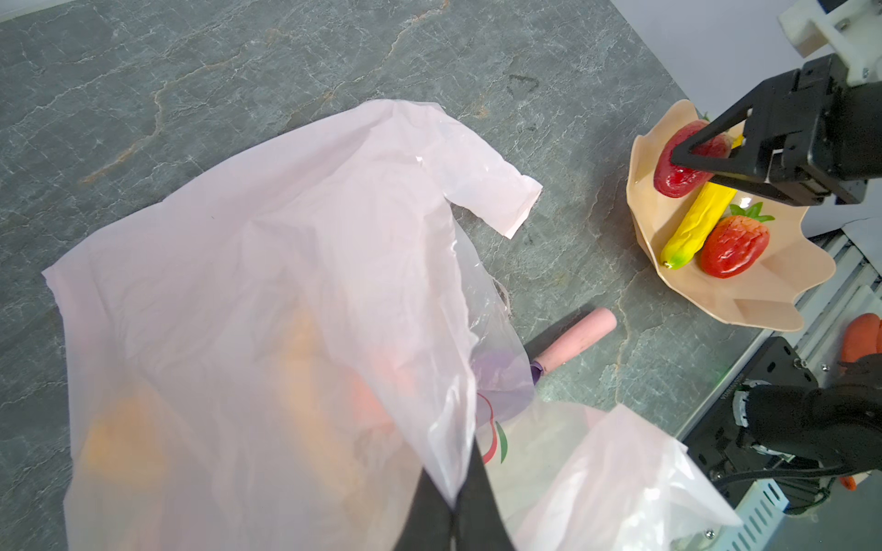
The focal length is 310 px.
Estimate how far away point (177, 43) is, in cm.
32.6
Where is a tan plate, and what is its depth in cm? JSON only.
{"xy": [751, 299], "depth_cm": 34.6}
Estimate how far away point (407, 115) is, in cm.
34.8
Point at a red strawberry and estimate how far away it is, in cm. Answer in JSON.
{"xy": [736, 244], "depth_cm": 35.5}
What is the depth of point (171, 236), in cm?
27.8
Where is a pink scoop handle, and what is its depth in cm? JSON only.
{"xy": [595, 326], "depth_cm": 31.5}
